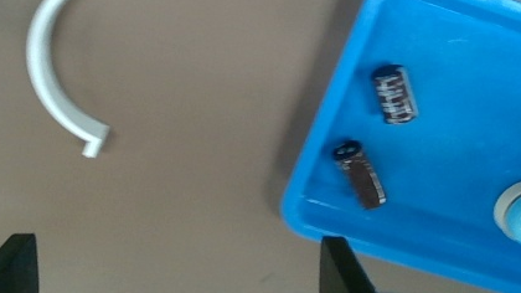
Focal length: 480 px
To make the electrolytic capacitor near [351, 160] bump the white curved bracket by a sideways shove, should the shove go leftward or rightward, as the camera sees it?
leftward
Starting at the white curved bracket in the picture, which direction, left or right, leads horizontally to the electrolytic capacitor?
right
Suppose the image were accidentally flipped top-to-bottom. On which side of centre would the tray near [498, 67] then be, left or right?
right
